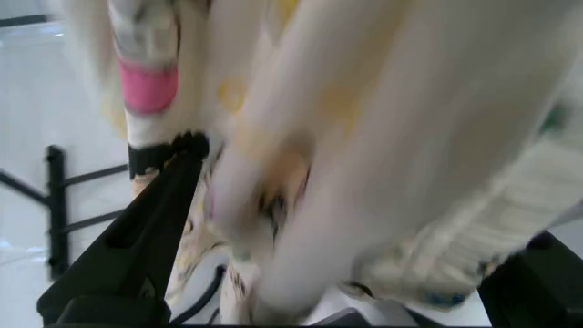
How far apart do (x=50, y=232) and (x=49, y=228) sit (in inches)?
0.60

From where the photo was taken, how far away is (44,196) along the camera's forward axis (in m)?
0.75

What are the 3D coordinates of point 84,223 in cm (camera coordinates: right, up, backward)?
(-56.4, -16.0, -81.1)

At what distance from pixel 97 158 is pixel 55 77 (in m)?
0.37

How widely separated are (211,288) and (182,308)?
98mm

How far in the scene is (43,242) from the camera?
0.78 metres

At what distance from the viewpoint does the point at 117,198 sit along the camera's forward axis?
2.810ft

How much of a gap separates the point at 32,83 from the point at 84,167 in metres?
0.39

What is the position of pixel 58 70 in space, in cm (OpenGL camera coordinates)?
(-80.5, 33.4, -102.7)

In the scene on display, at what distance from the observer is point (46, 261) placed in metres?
0.76

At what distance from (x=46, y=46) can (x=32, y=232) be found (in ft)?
2.31

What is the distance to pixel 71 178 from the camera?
34.02 inches

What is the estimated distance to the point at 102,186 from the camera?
2.841ft

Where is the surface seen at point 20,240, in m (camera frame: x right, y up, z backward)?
(-0.706, -0.198, -0.775)

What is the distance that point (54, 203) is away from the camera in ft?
2.59

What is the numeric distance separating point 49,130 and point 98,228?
382 mm

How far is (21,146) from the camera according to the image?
2.925 ft

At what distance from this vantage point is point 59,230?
0.78 meters
